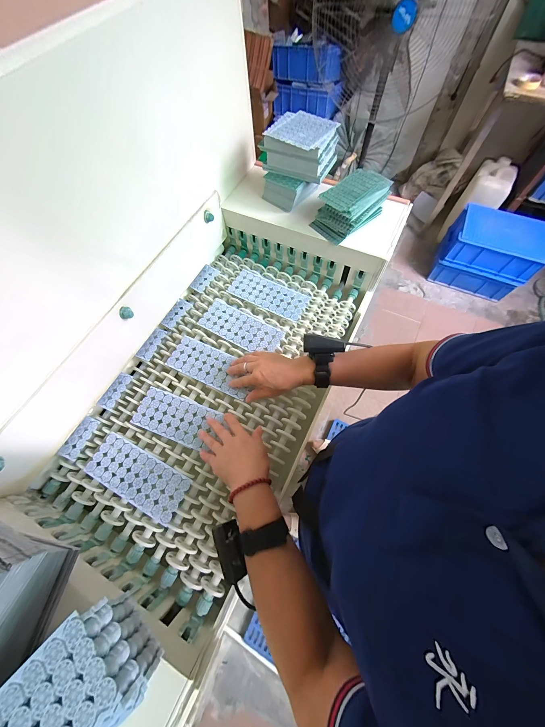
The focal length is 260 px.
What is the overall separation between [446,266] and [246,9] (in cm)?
221.3

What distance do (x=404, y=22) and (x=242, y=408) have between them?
1.56 m

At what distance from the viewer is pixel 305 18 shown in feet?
5.61

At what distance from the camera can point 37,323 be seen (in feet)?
1.87

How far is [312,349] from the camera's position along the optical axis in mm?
441

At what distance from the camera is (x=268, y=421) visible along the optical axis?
1.696 ft

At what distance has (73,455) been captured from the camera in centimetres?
49.8

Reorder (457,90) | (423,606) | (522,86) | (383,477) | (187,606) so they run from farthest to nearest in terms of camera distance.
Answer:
(457,90) → (522,86) → (187,606) → (383,477) → (423,606)

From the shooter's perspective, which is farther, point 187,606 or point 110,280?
point 110,280

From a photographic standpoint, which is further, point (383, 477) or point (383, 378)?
point (383, 378)

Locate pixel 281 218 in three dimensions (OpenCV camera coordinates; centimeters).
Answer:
(2.0, -34.2, 60.7)

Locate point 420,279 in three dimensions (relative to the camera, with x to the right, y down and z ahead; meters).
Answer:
(1.047, -0.591, 1.819)

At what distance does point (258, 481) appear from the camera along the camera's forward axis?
1.218ft

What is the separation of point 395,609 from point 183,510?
1.263 feet

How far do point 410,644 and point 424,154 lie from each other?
110.22 inches

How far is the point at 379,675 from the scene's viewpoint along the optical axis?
0.17 meters

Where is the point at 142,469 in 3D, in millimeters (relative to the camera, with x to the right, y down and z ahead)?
(-241, 196, 477)

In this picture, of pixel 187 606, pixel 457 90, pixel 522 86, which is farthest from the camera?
pixel 457 90

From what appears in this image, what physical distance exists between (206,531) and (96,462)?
0.805 ft

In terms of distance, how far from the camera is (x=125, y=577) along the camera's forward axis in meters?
0.40

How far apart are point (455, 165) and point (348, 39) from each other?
1.04 metres

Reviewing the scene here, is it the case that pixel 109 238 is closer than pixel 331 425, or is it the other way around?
pixel 109 238

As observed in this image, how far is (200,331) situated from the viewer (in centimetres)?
60.0
